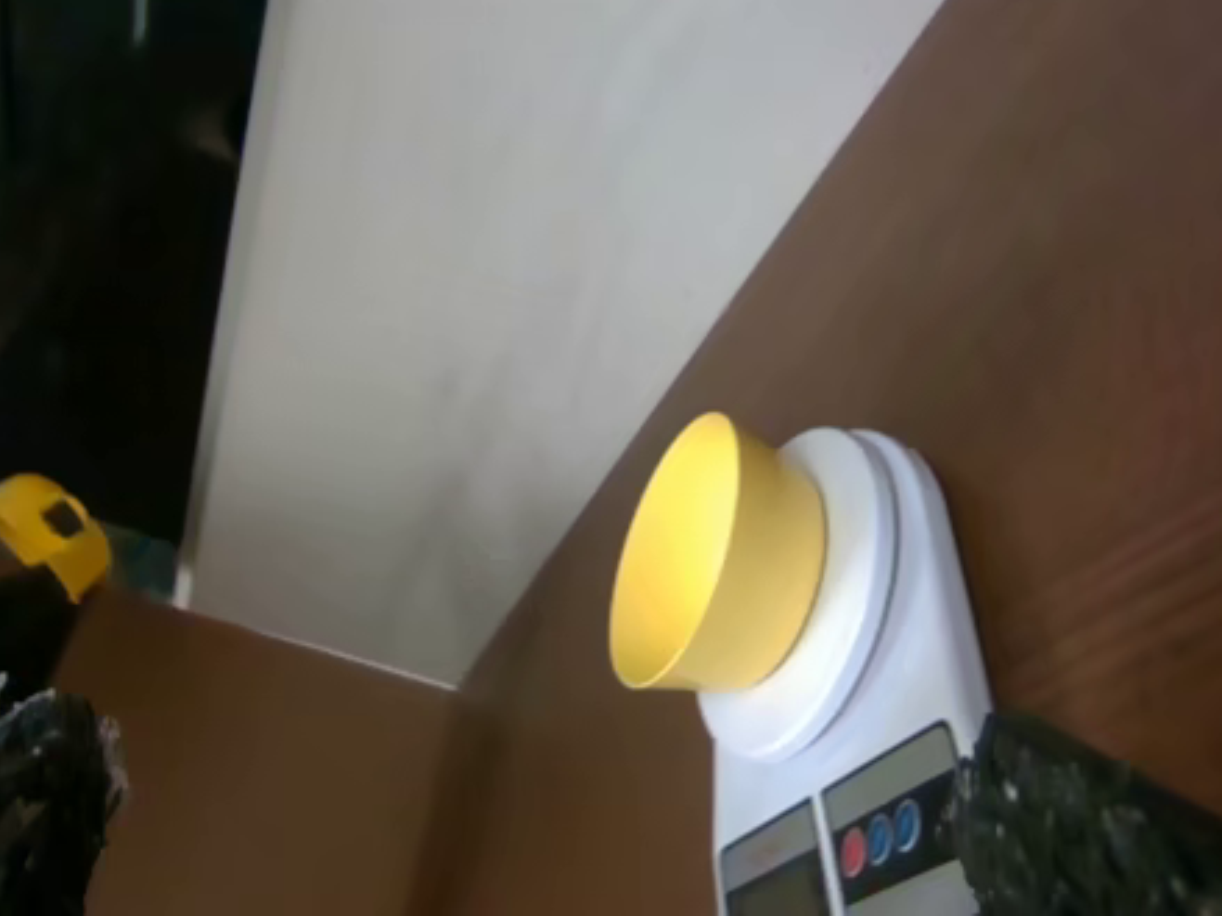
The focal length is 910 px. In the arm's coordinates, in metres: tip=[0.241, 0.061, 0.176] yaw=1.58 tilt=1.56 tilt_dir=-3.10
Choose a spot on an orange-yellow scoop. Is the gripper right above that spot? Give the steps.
Orange-yellow scoop: pixel (752, 569)
Spot straight below the gripper: right of the image
Gap right in the image ≈ -0.086 m
Gap up in the image ≈ 0.200 m
Image right, in the arm's axes = (cos(yaw), sin(yaw)) = (cos(1.58), sin(1.58)) = (-0.009, 1.000)
Image up, in the arm's axes = (-sin(yaw), cos(yaw)) = (-1.000, -0.009)
Move = gap right × image right + gap up × image up = -0.086 × (-0.009, 1.000) + 0.200 × (-1.000, -0.009) = (-0.199, -0.088) m
Target = tip + move = (0.241, 0.061) + (-0.199, -0.088) = (0.042, -0.027) m
Distance to move = √((-0.199)² + (-0.088)²) = 0.218 m
Lined up (within 0.02 m)? 0.218 ≥ 0.02, so no
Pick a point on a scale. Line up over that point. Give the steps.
Scale: pixel (844, 736)
Spot straight below the gripper: right of the image
Gap right in the image ≈ -0.121 m
Gap up in the image ≈ 0.168 m
Image right, in the arm's axes = (cos(yaw), sin(yaw)) = (cos(1.58), sin(1.58)) = (-0.009, 1.000)
Image up, in the arm's axes = (-sin(yaw), cos(yaw)) = (-1.000, -0.009)
Move = gap right × image right + gap up × image up = -0.121 × (-0.009, 1.000) + 0.168 × (-1.000, -0.009) = (-0.167, -0.123) m
Target = tip + move = (0.241, 0.061) + (-0.167, -0.123) = (0.074, -0.062) m
Distance to move = √((-0.167)² + (-0.123)²) = 0.207 m
Lined up before the move (within 0.02 m)? 0.207 ≥ 0.02, so no
